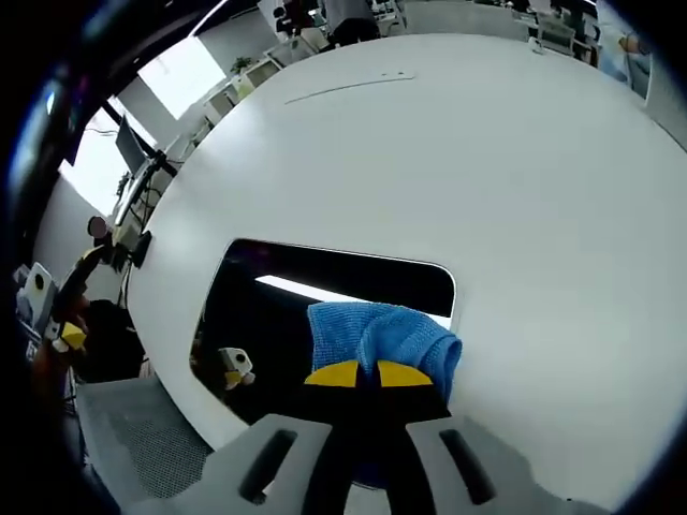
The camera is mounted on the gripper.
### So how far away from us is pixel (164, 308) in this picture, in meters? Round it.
~0.25 m

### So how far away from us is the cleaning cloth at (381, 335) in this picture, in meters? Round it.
~0.12 m

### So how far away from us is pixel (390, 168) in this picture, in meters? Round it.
~0.20 m

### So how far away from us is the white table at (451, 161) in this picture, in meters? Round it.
~0.18 m

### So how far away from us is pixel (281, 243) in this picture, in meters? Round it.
~0.20 m

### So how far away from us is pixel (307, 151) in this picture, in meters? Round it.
~0.26 m

